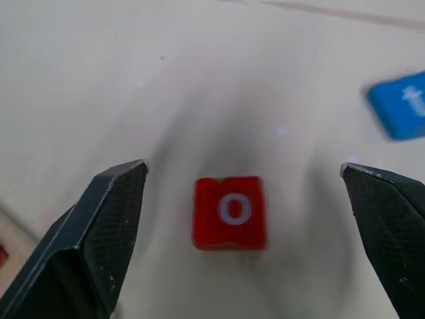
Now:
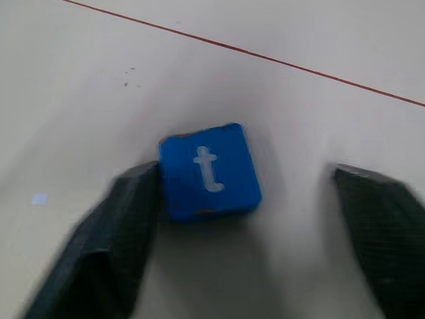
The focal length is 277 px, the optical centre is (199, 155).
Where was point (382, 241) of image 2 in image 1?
on the gripper
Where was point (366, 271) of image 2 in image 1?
on the gripper
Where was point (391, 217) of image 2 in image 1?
on the gripper
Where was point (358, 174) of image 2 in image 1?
on the gripper
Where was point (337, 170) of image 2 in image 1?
on the gripper
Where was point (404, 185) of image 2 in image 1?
on the gripper
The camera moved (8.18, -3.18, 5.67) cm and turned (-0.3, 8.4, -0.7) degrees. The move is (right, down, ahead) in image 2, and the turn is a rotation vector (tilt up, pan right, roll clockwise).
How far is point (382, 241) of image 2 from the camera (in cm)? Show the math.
Same point in image 1: it moves with the camera, so can't triangulate
Depth by eye: about 7.0 cm
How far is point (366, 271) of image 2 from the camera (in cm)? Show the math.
Same point in image 1: it moves with the camera, so can't triangulate
Depth by eye: about 7.6 cm
